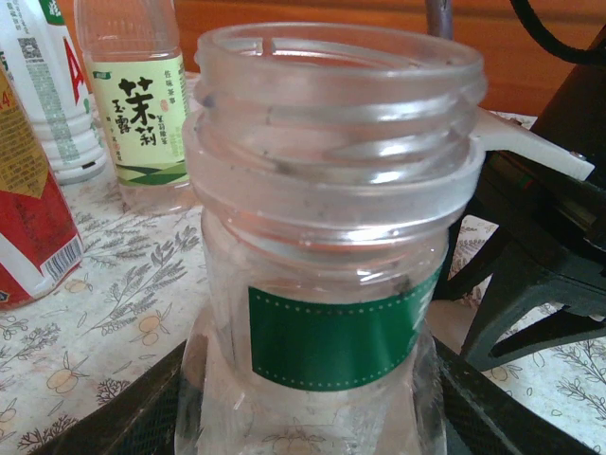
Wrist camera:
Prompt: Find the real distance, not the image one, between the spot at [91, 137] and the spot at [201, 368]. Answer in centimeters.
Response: Just about 31.9 cm.

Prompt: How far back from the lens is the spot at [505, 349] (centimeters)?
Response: About 17.3 cm.

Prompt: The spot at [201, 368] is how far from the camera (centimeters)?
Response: It's roughly 8.8 cm from the lens.

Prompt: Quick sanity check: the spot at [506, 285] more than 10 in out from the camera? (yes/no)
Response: no

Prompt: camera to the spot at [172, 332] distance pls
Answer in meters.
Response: Close to 0.204 m.

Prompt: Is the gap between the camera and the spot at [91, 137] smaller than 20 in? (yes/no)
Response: yes

